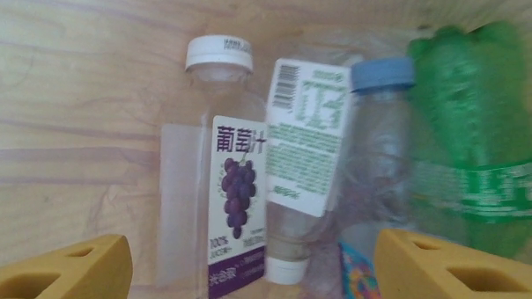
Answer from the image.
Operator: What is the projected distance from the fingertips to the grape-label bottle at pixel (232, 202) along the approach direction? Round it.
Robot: Around 0.08 meters
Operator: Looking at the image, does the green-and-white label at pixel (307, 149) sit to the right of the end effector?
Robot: Yes
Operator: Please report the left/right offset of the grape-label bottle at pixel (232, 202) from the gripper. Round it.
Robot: Left 0.01 meters
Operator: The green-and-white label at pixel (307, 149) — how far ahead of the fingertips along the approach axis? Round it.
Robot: Around 0.12 meters
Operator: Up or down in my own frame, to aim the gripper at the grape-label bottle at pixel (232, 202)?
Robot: Down
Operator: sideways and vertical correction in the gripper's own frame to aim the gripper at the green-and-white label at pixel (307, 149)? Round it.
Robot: Right 0.04 meters / down 0.04 meters
